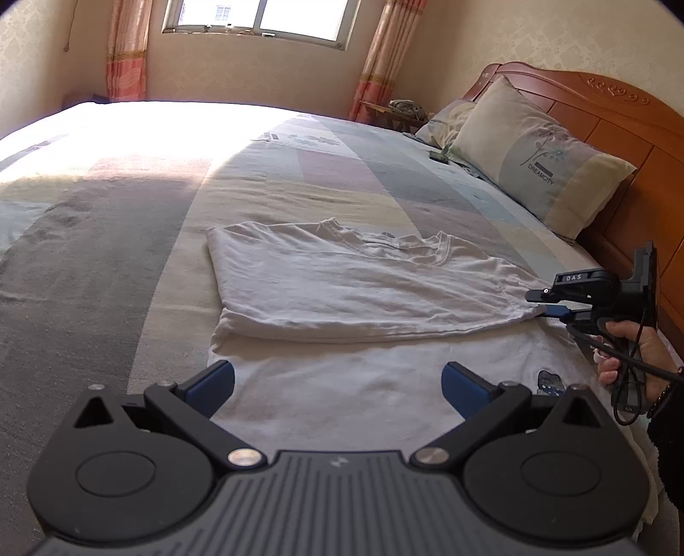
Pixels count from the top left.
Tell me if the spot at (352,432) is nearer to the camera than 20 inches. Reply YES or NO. YES
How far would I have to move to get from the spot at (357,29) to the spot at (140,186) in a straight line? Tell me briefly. It's about 91.9 inches.
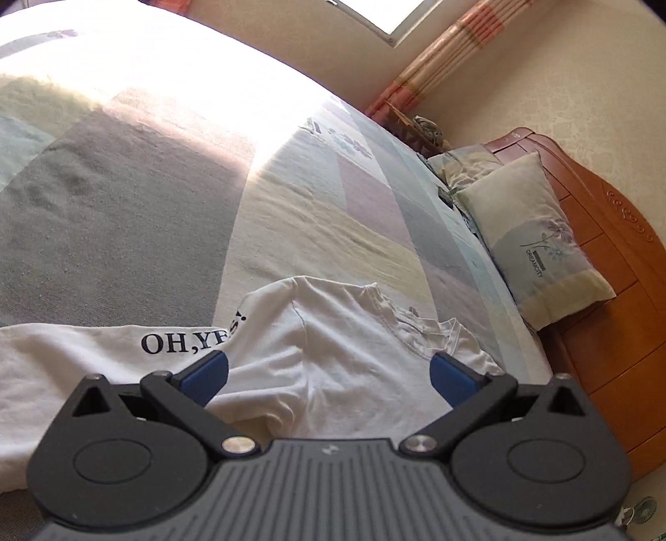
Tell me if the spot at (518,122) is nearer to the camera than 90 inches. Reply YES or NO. YES
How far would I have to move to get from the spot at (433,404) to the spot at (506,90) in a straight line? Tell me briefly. It's about 89.4 inches.
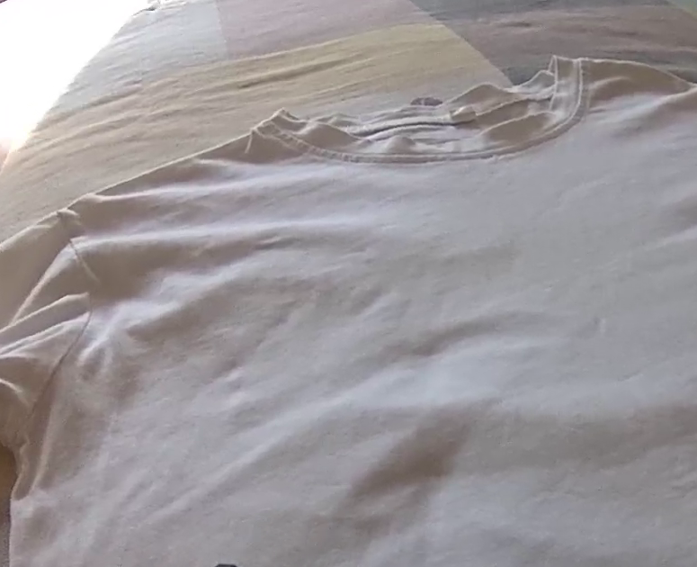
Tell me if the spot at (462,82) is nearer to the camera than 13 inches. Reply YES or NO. NO
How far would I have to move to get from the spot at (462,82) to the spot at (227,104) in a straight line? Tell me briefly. It's about 6.1 inches.
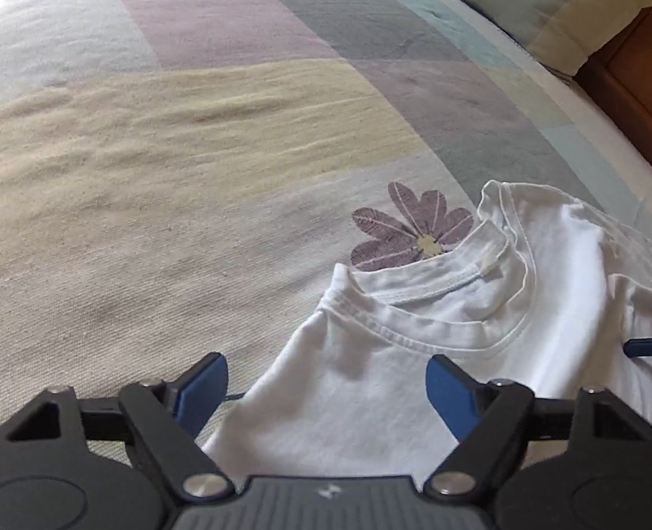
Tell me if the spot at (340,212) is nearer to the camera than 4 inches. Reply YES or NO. NO
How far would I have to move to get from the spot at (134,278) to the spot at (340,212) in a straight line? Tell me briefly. It's about 4.8 inches.
